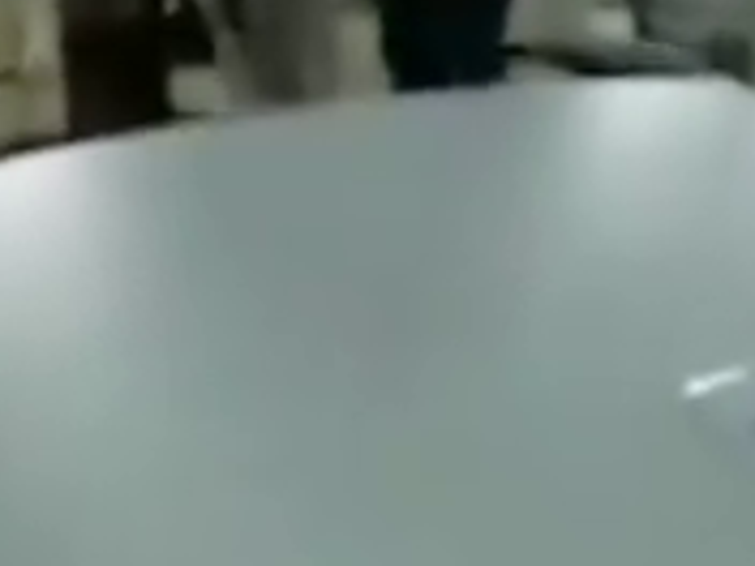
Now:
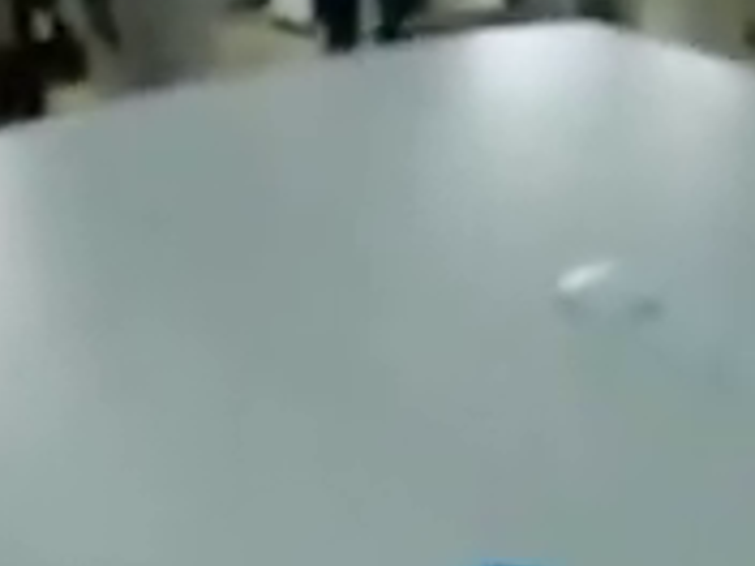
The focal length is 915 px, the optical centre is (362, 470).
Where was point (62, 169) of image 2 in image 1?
[180, 180]
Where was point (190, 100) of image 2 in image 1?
[315, 122]
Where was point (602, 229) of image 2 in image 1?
[714, 316]
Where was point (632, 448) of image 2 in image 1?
[717, 562]
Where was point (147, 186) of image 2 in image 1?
[267, 212]
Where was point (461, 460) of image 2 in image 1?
[551, 557]
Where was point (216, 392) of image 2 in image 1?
[319, 452]
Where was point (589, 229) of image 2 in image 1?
[701, 314]
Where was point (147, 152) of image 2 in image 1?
[270, 173]
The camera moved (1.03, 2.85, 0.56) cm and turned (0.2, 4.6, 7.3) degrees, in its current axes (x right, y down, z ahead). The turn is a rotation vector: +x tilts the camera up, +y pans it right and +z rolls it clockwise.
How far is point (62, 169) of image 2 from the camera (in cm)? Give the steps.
Match in image 1: (180, 180)
Lens distortion: too large to triangulate
Depth by eye ~ 56.0 cm
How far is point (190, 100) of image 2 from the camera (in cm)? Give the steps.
Match in image 1: (315, 122)
Lens distortion: too large to triangulate
Depth by eye ~ 67.2 cm
